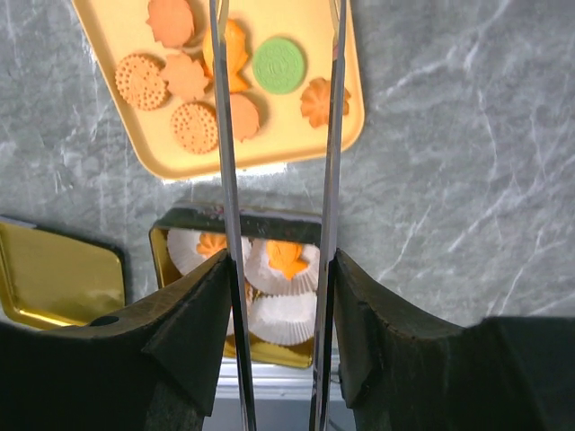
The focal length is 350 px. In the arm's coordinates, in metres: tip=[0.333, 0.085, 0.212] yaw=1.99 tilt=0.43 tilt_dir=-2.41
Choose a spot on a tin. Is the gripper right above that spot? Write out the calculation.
Tin: pixel (181, 220)
Where the gripper would land: (321, 138)
Error right in the picture ≈ -0.131 m
Error up in the picture ≈ -0.075 m
Picture right, in the arm's axes = (cos(yaw), sin(yaw)) = (cos(1.99), sin(1.99)) = (-0.407, 0.913)
Picture up, in the arm's axes = (-sin(yaw), cos(yaw)) = (-0.913, -0.407)
Move = error right · picture right + error up · picture up = -0.131 · (-0.407, 0.913) + (-0.075) · (-0.913, -0.407) = (0.122, -0.089) m
New position = tip + move = (0.333, 0.085) + (0.122, -0.089) = (0.455, -0.004) m
Length of the move = √(0.122² + (-0.089)²) = 0.151 m
Lined up (within 0.02 m)? 0.151 ≥ 0.02, so no
